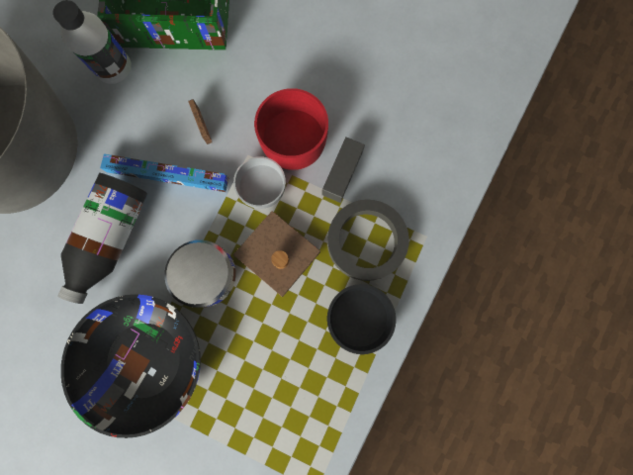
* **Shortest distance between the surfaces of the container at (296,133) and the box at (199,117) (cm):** 7
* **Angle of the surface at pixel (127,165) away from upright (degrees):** 90
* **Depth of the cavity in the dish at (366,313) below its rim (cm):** 3
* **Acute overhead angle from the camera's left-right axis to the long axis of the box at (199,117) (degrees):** 68
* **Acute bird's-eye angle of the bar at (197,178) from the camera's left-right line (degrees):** 10
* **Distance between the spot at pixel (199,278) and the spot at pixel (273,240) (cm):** 10
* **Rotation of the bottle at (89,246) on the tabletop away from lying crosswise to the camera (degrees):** 70
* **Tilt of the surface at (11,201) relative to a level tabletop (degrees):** 79
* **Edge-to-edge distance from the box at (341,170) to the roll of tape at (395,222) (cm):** 1
